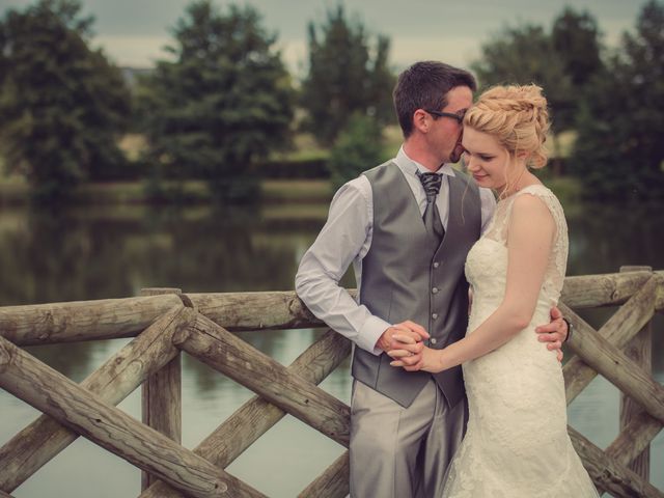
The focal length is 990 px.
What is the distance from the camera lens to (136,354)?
340 cm

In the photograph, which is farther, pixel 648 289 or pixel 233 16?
pixel 233 16

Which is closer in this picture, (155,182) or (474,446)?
(474,446)

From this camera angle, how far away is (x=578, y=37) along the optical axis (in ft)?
243

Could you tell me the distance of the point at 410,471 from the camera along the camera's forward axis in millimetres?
3547

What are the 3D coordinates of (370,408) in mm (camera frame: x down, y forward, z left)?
(567, 3533, -138)

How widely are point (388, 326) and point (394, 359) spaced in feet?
0.45

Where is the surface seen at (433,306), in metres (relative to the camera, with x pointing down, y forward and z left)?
(0.20, 3.49, -0.36)

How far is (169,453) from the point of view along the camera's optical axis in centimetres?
347

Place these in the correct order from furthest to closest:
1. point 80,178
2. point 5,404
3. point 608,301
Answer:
point 80,178
point 5,404
point 608,301

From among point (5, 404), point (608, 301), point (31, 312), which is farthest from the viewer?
point (5, 404)

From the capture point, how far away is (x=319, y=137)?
68.2 meters

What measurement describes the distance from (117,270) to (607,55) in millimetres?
44323

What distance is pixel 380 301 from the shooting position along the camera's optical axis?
350cm

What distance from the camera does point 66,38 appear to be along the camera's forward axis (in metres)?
58.0

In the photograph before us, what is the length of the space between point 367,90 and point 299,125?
238 inches

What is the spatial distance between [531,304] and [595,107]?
56157mm

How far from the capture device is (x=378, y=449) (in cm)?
352

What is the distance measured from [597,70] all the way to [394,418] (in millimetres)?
71192

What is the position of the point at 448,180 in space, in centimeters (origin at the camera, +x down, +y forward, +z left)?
(-25, 363, -43)

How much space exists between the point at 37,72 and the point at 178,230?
24.9m

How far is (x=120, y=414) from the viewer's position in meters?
3.34
